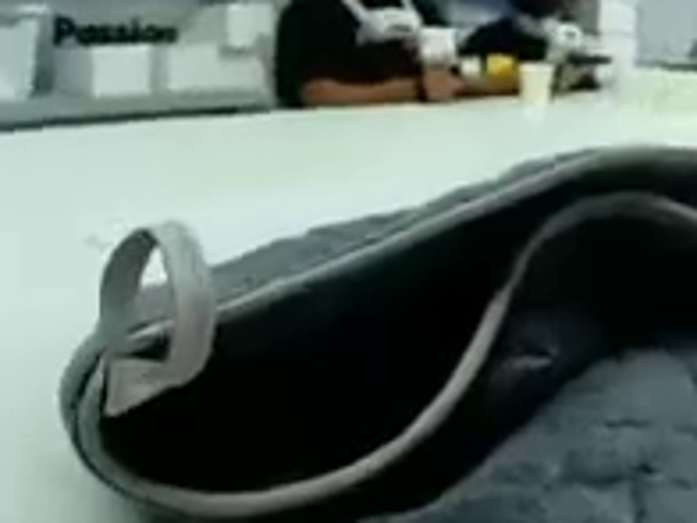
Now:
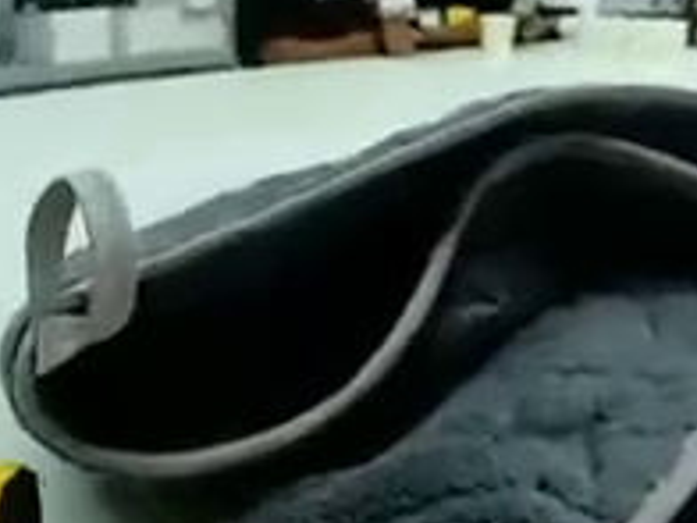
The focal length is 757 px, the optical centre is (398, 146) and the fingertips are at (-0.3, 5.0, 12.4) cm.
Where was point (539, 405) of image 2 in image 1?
[588, 457]
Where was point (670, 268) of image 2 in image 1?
out of view
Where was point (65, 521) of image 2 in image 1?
out of view
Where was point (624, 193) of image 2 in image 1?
[670, 252]
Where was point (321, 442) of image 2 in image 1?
[377, 487]
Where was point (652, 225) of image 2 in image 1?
[696, 283]
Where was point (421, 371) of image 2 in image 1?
[474, 420]
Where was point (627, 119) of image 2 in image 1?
[677, 180]
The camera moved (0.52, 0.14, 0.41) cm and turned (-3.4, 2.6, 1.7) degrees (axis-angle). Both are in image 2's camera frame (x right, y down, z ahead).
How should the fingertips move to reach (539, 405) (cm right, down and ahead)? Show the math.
Match in image 1: (588, 457)
Lens distortion: too large to triangulate
Depth by eye ~ 13.0 cm
Right of the camera ~ 2.6 cm
Down from the camera ~ 4.7 cm
Offset = (right, down, depth) - fingertips = (2.6, 4.7, 13.0) - (-0.3, 5.0, 12.4) = (2.9, -0.3, 0.6) cm
Would closing now pinch that exact spot? maybe
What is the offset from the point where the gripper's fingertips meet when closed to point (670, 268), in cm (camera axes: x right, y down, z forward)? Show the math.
Match in image 1: out of view, so can't triangulate
Depth by eye ~ 16.4 cm
Right of the camera ~ 6.2 cm
Down from the camera ~ 2.8 cm
Offset = (right, down, depth) - fingertips = (6.2, 2.8, 16.4) - (-0.3, 5.0, 12.4) = (6.5, -2.2, 4.0) cm
Would closing now pinch that exact spot? no
